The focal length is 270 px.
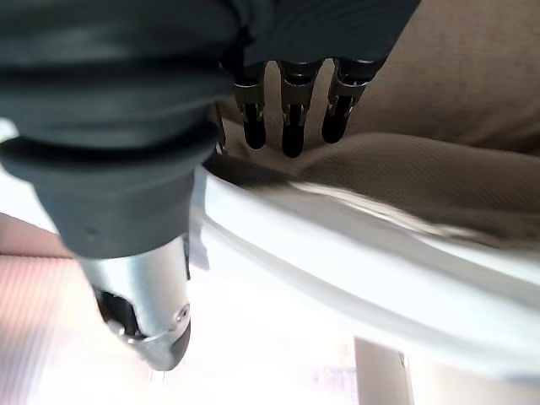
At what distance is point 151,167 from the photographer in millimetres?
72

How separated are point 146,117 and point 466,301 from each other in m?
0.152

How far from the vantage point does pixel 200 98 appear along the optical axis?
0.068 meters

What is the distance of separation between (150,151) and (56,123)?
0.021 meters

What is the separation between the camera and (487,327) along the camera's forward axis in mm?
147

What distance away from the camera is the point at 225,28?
0.064 meters

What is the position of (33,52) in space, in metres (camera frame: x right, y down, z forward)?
(-0.046, -0.034, 0.054)

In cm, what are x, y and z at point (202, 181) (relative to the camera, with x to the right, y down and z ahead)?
(-2.5, -1.5, 12.1)

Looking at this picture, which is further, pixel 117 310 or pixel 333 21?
pixel 117 310

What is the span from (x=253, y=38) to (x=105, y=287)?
0.328 ft

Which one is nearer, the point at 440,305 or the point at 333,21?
the point at 333,21

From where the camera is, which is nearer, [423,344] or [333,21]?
[333,21]

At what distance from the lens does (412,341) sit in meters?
0.133

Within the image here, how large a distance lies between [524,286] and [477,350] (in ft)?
0.214

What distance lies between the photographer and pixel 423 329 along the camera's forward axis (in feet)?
0.437

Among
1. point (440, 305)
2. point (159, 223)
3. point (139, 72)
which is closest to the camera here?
point (139, 72)

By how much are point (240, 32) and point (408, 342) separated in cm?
15.2

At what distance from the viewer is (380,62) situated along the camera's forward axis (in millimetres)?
136

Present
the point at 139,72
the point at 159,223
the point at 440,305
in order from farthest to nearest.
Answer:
the point at 440,305
the point at 159,223
the point at 139,72

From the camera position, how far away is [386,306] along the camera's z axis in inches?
5.09

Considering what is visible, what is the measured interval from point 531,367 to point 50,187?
0.280 m

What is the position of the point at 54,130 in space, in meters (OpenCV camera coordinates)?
(-0.049, -0.021, 0.065)

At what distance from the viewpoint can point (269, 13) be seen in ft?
0.230
